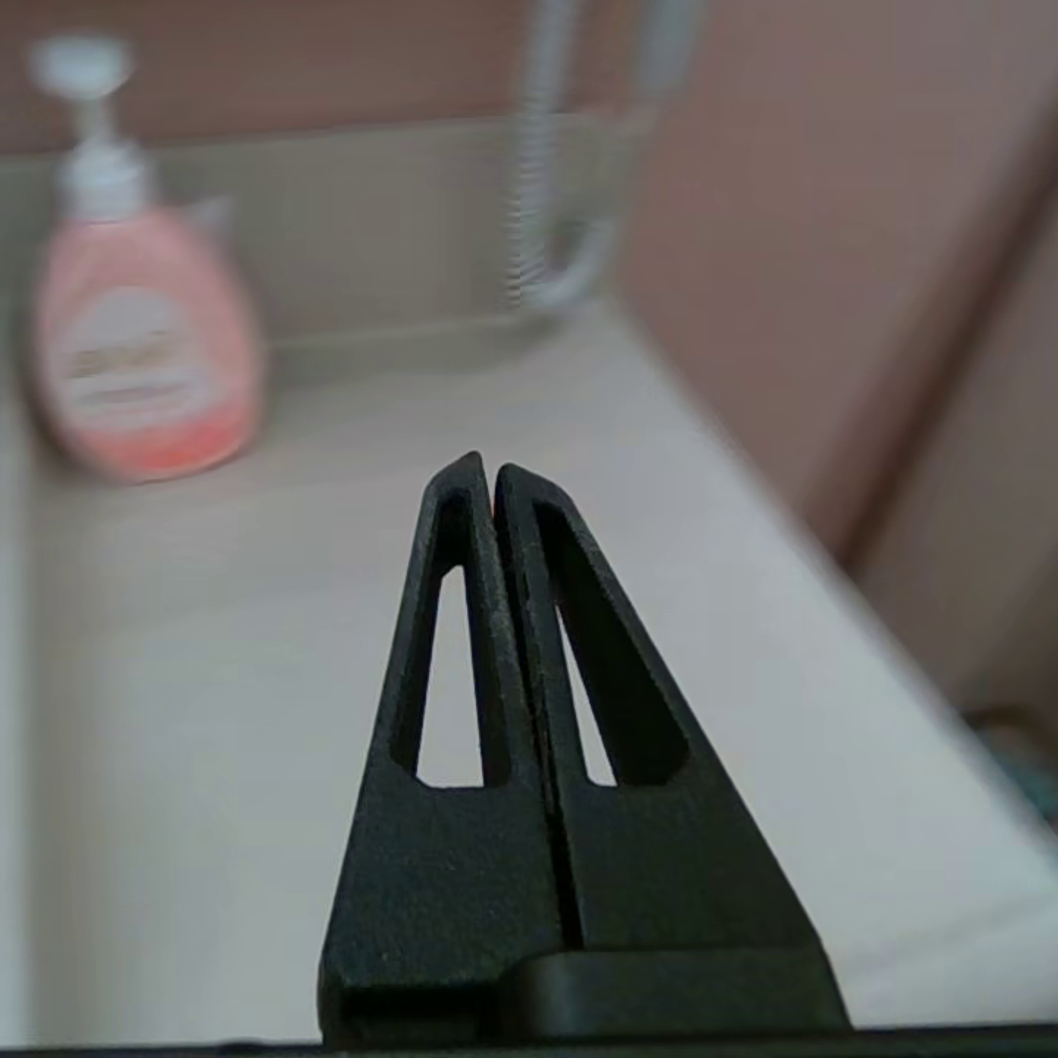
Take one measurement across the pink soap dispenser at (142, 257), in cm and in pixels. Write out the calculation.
True size ≈ 8.3 cm
Edge pixels: (42, 258), (230, 257)
Apparent size = √((230 − 42)² + (258 − 257)²) = 188 px
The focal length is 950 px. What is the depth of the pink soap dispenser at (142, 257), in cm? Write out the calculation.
Depth = focal length × true size / apparent size = 950 × 8.3 / 188 = 41.9 cm
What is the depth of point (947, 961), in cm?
33.8
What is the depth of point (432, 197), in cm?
55.0
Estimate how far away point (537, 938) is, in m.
0.070
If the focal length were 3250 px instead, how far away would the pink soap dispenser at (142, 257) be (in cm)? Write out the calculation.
Depth = focal length × true size / apparent size = 3250 × 8.3 / 188 = 143.5 cm
